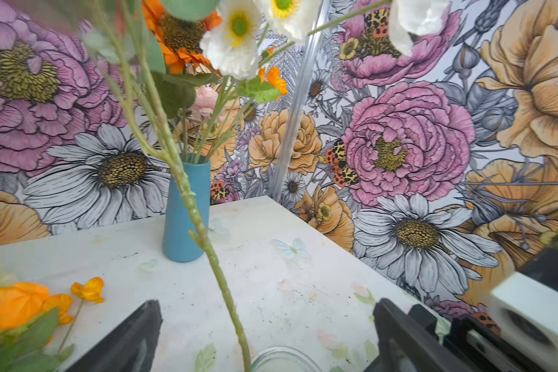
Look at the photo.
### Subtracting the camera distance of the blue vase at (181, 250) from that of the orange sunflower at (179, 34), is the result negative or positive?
Negative

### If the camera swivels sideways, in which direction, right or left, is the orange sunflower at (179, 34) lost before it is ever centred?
Right

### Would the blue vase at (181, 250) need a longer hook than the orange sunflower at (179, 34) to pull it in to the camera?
Yes

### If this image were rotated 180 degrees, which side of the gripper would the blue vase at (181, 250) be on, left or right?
Right

